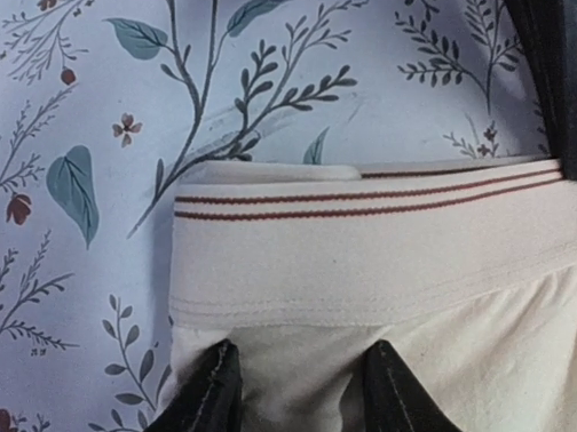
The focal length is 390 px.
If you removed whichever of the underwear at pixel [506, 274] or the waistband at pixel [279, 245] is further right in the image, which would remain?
the waistband
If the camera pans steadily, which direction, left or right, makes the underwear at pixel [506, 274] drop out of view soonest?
left
